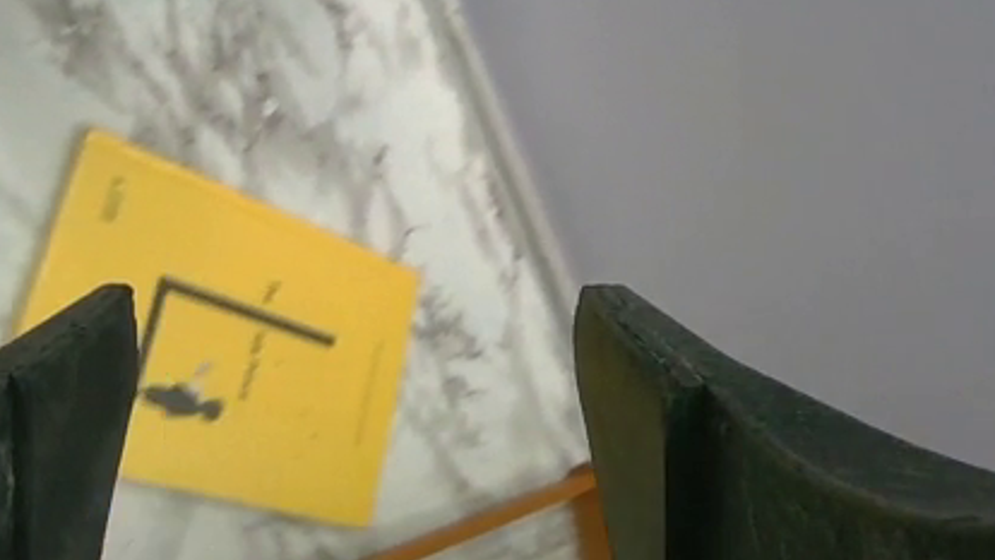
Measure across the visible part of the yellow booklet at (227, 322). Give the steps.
Real size: about 14.6 cm
Endpoints: (173, 487), (266, 207)
Apparent size = sqrt((266 - 173)^2 + (487 - 207)^2) = 295 px
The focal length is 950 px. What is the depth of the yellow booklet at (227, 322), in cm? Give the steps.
Depth = focal length * real size / apparent size = 950 * 14.6 / 295 = 47.0 cm
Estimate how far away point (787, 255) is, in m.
0.562
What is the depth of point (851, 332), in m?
0.553
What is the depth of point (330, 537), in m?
0.512
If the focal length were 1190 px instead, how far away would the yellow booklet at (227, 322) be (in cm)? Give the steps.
Depth = focal length * real size / apparent size = 1190 * 14.6 / 295 = 58.9 cm
